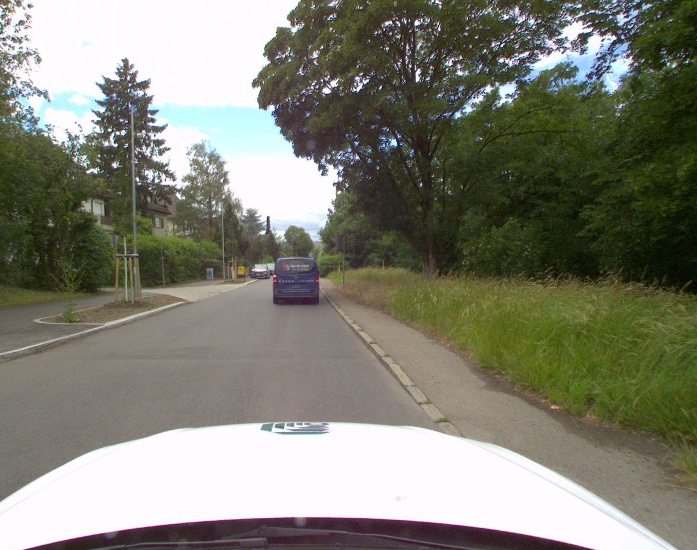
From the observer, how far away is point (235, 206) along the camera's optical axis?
50437mm

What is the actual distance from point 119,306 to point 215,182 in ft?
125

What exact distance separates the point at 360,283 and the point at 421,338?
12.8 metres

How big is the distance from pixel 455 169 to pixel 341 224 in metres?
28.4

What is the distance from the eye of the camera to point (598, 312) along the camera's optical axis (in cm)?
551

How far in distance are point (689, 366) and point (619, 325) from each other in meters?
0.74

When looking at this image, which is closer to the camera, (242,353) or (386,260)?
(242,353)

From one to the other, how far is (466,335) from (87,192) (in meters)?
18.6

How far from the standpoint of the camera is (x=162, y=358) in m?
6.59

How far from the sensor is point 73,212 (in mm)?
19077

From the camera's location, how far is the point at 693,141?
33.8 ft

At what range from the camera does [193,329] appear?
9615 mm

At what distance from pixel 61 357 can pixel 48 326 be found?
373 cm

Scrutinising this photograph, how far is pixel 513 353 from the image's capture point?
5.81 m

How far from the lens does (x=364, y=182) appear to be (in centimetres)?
2027

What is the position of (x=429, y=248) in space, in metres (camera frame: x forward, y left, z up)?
(21.87, -3.91, 1.35)

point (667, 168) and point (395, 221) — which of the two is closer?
point (667, 168)

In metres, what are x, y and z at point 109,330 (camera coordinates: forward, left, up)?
(9.38, 5.80, -1.33)

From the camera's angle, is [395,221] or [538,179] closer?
[395,221]

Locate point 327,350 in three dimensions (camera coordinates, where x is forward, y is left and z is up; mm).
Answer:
(7470, 431, -1312)

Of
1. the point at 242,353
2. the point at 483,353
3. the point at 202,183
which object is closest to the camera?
the point at 483,353

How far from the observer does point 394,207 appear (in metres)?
21.1

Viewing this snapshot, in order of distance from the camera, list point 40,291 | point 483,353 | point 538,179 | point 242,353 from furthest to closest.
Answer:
point 538,179 → point 40,291 → point 242,353 → point 483,353
